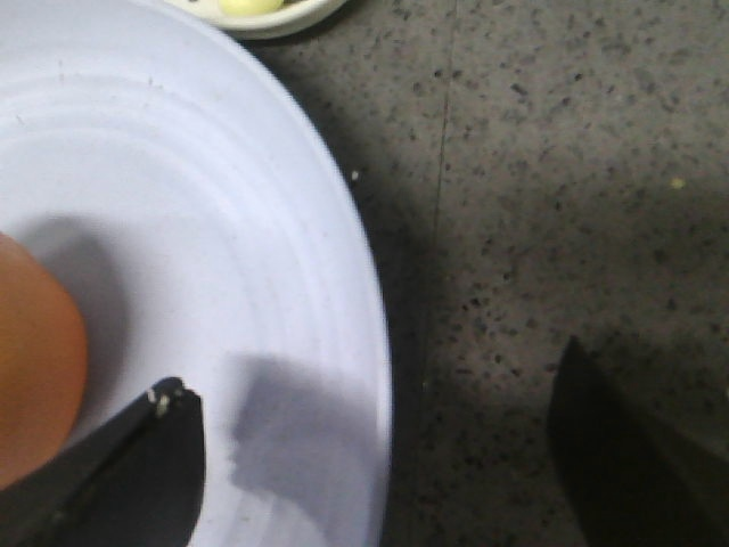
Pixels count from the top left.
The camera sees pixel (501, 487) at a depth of 12.7 cm.
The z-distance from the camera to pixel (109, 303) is 16.2 cm.
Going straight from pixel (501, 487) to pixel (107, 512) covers 8.3 cm.
